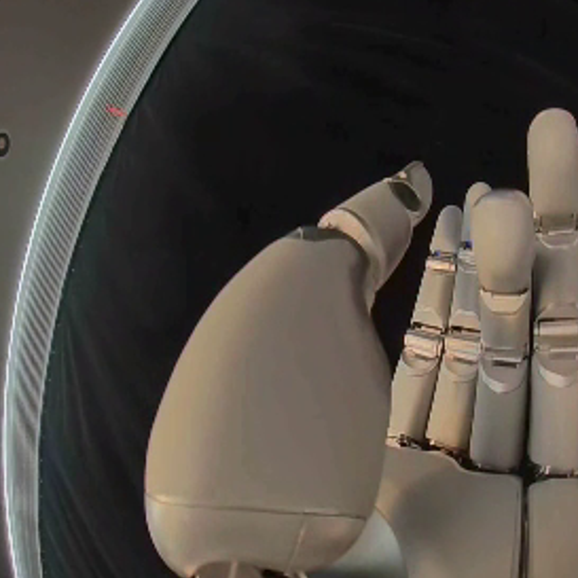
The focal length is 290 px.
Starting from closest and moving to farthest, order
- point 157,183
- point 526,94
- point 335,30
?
point 526,94
point 335,30
point 157,183

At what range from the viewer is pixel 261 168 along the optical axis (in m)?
0.701

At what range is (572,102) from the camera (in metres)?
0.359

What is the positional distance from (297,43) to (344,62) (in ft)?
0.582

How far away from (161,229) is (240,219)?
11.92 inches

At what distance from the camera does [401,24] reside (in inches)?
22.86

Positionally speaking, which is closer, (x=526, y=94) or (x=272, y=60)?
(x=526, y=94)

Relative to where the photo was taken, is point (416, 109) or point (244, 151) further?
point (244, 151)

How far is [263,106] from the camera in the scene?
0.733 meters

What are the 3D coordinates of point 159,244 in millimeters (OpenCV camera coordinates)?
(-392, -102, 844)

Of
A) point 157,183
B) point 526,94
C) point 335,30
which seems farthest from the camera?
point 157,183

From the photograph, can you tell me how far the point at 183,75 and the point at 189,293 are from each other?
0.674 meters

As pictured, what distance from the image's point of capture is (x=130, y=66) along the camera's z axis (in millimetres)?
1043

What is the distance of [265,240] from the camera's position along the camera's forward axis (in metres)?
0.668

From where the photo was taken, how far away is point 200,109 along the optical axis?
33.88 inches

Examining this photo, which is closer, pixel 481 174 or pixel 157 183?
pixel 481 174

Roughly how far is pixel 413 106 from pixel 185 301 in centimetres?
67.8

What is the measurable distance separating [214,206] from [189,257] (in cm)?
12.8

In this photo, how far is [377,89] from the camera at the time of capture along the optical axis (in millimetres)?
583

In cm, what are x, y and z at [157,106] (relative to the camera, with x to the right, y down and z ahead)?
(-52.7, -53.5, 99.0)

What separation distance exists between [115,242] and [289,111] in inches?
28.24

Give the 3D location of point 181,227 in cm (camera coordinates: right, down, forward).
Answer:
(-31.2, -13.5, 80.8)

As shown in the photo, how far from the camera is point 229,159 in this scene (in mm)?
757
